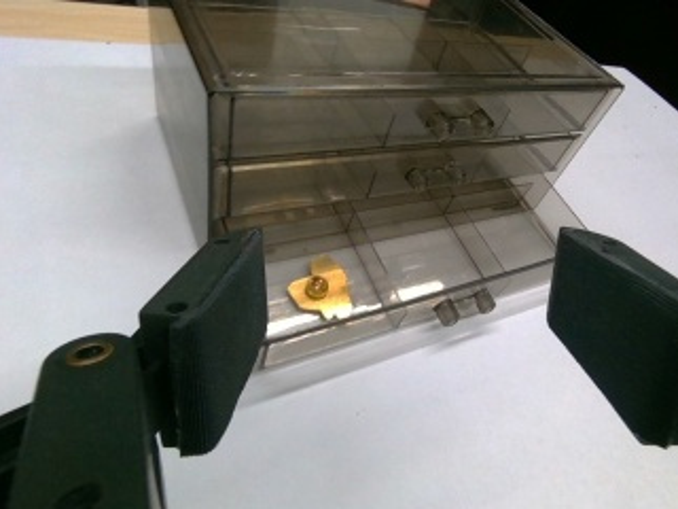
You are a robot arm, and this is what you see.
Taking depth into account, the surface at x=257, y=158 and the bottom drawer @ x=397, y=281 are 11 cm apart.
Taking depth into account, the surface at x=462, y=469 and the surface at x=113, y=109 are 29 cm apart.
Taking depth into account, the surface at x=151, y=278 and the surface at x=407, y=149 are 14 cm apart.
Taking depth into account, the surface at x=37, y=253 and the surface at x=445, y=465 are 21 cm apart.
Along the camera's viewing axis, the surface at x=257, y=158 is 19 cm out.
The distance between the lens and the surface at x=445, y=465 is 20 cm.
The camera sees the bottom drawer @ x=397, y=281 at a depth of 26 cm.
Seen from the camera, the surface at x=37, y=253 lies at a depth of 22 cm.
